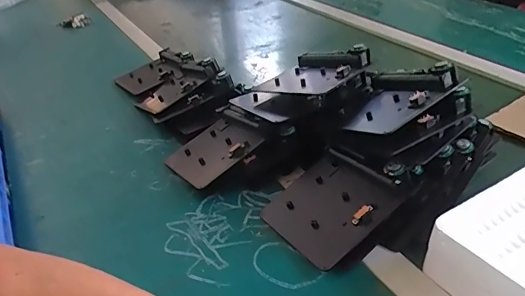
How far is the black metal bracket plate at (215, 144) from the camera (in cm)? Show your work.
Endpoints: (183, 179), (253, 122)
Real size ≈ 11.3 cm
Size in pixels = √((253 − 183)² + (179 − 122)²) = 90 px
Focal length ≈ 420 px
Depth = focal length × real size ÷ size in pixels = 420 × 11.3 ÷ 90 = 52.7 cm
